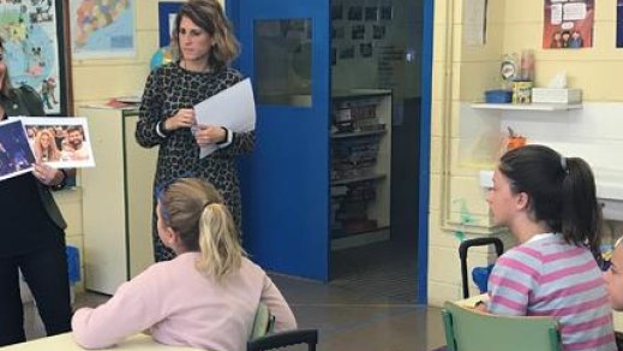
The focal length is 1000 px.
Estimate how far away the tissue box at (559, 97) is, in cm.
551.6
